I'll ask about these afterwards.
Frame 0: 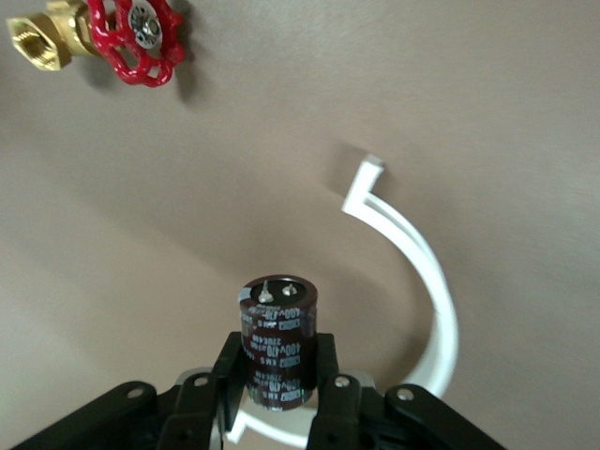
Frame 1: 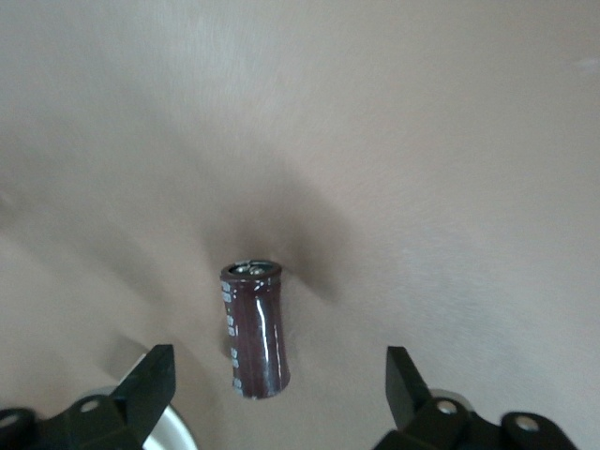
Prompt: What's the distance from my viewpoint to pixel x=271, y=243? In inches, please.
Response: About 7.3 inches

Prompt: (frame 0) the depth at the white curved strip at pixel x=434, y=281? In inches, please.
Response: About 6.8 inches

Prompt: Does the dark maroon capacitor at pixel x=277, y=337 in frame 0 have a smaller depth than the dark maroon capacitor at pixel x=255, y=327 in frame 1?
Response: Yep

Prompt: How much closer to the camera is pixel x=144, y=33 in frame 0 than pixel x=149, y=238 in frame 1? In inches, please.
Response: 1.0 inches

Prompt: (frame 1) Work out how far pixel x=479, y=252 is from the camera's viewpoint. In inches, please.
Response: About 7.5 inches

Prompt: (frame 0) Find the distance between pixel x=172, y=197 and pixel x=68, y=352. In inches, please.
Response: About 6.7 inches

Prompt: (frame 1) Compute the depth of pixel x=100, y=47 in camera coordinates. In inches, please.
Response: About 6.5 inches

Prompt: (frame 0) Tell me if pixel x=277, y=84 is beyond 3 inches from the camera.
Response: Yep

